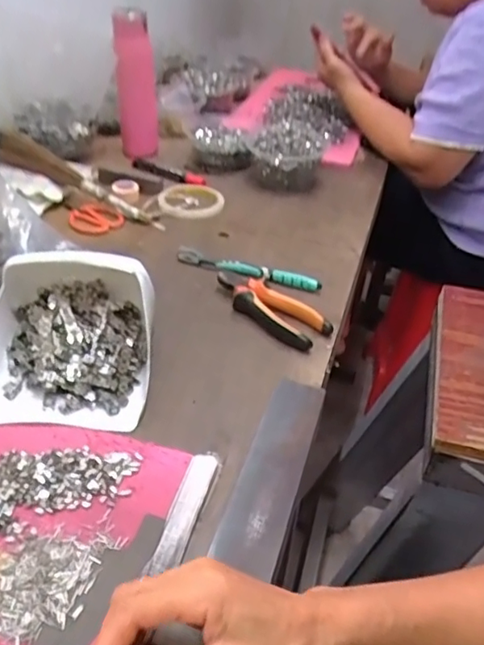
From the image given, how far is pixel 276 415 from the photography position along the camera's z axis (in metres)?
0.526

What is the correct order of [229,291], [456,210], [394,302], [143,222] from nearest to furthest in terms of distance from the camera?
1. [229,291]
2. [143,222]
3. [456,210]
4. [394,302]

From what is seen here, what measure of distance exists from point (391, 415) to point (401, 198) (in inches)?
17.27

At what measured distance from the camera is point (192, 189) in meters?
0.904

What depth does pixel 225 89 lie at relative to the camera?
1.135 m

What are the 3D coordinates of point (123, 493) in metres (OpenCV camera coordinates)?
(-0.091, 0.132, 0.439)

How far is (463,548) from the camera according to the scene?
0.629 metres

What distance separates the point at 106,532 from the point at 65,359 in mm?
175

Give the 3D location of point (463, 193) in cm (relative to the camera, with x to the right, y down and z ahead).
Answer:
(42.9, -25.0, 112.7)

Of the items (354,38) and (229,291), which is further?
(354,38)

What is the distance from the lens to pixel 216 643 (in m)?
0.294

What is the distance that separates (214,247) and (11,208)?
0.264 m

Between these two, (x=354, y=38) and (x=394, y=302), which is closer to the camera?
(x=354, y=38)

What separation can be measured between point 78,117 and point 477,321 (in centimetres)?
70.0

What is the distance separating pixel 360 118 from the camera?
113.2 centimetres

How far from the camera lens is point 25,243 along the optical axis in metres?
0.680

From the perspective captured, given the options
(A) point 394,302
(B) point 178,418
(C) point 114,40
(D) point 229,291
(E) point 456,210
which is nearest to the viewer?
(B) point 178,418

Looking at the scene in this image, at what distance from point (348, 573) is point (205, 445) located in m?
0.325

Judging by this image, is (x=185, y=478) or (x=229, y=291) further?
(x=229, y=291)

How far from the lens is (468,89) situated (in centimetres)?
104.8

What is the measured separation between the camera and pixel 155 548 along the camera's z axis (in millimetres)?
408

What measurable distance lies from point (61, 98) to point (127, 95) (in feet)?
0.341

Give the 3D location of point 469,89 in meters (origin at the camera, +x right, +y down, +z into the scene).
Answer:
(0.407, -0.415, 1.048)
